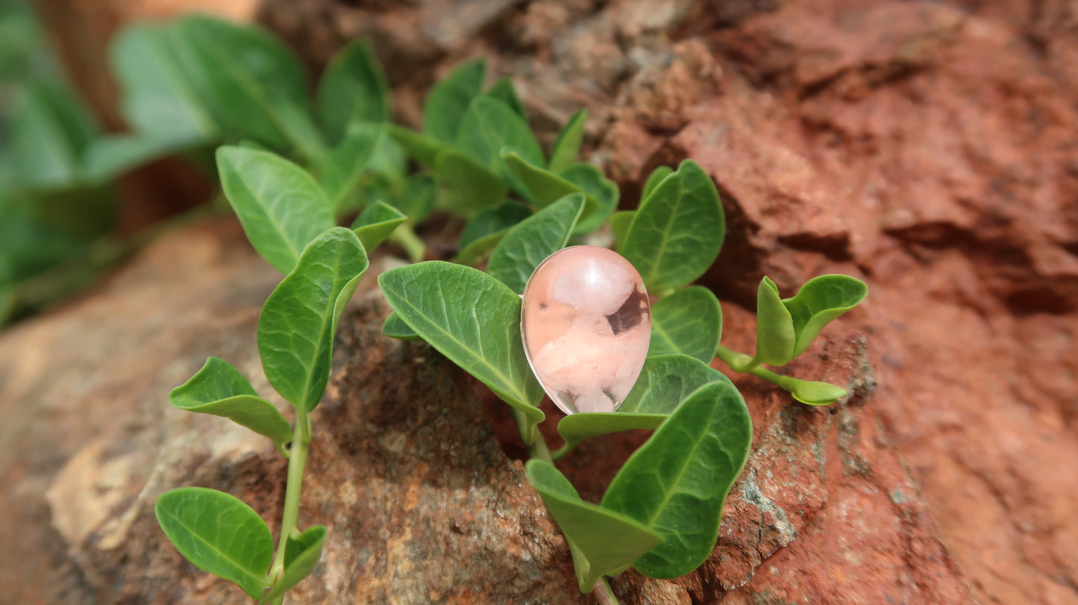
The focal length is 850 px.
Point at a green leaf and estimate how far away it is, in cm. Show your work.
Pixel: (685, 479)
Edge pixels: (644, 574), (726, 380)
Span in pixels = sqrt((726 - 644)**2 + (574 - 380)**2) = 211 px
Physical span ~ 2.4 cm
Depth = focal length * physical span / span in pixels = 850 * 2.4 / 211 = 9.7 cm
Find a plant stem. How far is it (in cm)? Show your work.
Pixel: (291, 490)
Edge pixels: (276, 582), (304, 412)
Span in pixels = sqrt((304 - 276)**2 + (582 - 412)**2) = 172 px
Physical span ~ 2.4 cm
Depth = focal length * physical span / span in pixels = 850 * 2.4 / 172 = 11.9 cm
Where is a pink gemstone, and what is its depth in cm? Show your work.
Pixel: (585, 328)
Edge pixels: (583, 246), (590, 410)
Span in pixels = sqrt((590 - 583)**2 + (410 - 246)**2) = 164 px
Physical span ~ 2.0 cm
Depth = focal length * physical span / span in pixels = 850 * 2.0 / 164 = 10.4 cm
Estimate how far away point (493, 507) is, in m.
0.12
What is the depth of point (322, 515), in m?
0.12
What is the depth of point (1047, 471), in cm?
13.6
